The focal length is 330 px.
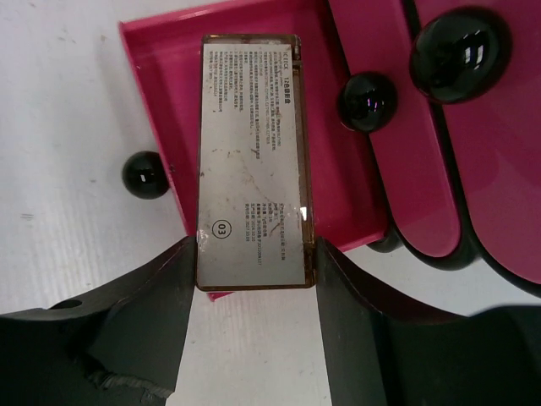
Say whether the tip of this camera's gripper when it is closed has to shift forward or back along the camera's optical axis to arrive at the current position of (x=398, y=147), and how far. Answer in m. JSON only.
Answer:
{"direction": "forward", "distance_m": 0.021}

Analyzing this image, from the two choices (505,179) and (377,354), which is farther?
(505,179)

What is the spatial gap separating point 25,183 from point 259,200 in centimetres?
16.6

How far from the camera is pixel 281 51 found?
0.164 metres

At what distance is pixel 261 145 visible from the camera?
15.1 cm

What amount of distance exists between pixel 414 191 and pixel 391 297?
106mm

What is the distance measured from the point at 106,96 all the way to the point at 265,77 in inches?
4.88

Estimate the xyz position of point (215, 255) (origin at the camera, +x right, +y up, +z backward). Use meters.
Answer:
(-0.023, -0.020, -0.140)

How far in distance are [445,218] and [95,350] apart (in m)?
0.154

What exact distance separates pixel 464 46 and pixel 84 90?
0.717 ft

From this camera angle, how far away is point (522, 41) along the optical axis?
0.329 ft

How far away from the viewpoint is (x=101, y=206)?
222 millimetres

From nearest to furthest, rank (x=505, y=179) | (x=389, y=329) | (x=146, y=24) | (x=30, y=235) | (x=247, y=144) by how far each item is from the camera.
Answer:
(x=389, y=329)
(x=505, y=179)
(x=247, y=144)
(x=146, y=24)
(x=30, y=235)

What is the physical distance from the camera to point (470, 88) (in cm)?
10.6

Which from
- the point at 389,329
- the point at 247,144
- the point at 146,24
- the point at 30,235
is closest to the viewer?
the point at 389,329

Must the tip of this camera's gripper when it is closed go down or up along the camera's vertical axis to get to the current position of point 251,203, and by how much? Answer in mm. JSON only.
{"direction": "up", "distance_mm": 19}

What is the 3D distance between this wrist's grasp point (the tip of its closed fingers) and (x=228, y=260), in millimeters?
16

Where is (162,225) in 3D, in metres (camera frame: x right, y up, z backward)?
(-0.076, -0.012, -0.233)

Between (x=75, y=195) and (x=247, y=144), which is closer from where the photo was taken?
(x=247, y=144)

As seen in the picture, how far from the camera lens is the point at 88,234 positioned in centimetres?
22.0

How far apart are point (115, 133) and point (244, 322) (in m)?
0.164

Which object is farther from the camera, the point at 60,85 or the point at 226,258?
the point at 60,85

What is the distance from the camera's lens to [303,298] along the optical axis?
0.262m

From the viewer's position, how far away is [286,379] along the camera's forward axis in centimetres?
26.1

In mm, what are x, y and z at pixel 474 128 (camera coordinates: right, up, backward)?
(77, 30, -124)

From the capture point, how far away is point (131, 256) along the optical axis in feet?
0.748

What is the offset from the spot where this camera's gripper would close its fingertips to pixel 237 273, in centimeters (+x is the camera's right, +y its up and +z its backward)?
(-0.8, -1.1, 1.0)
